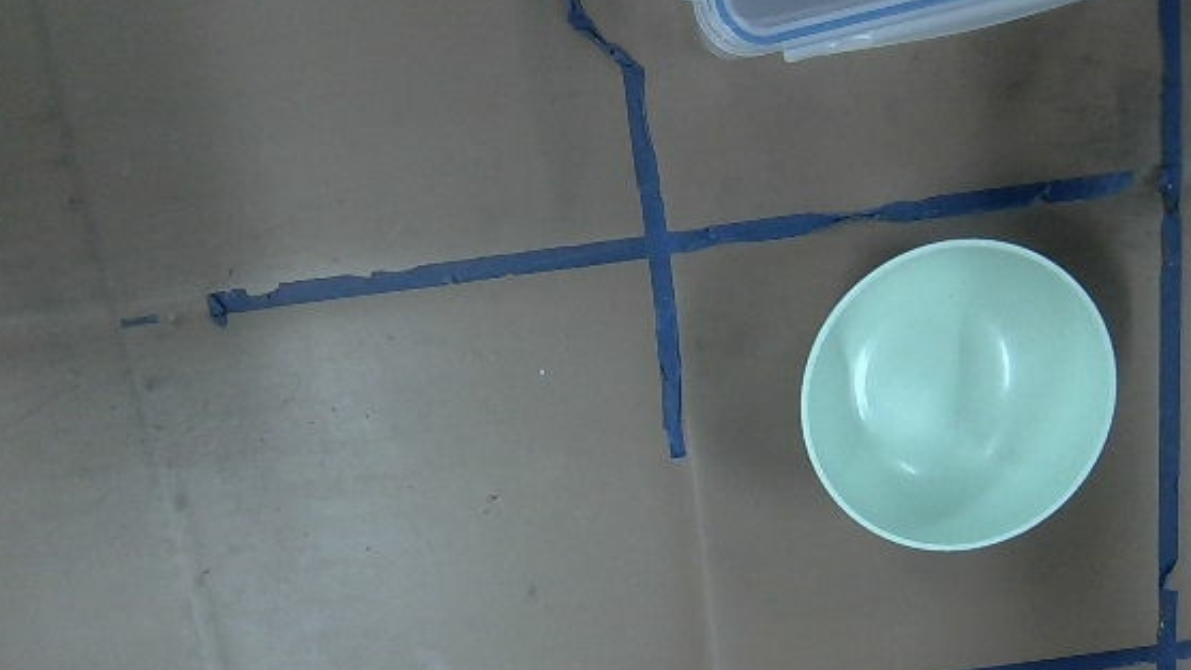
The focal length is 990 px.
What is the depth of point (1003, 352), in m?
0.464
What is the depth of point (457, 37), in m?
0.429
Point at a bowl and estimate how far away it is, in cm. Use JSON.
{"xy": [962, 373], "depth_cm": 46.9}
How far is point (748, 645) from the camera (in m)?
0.503
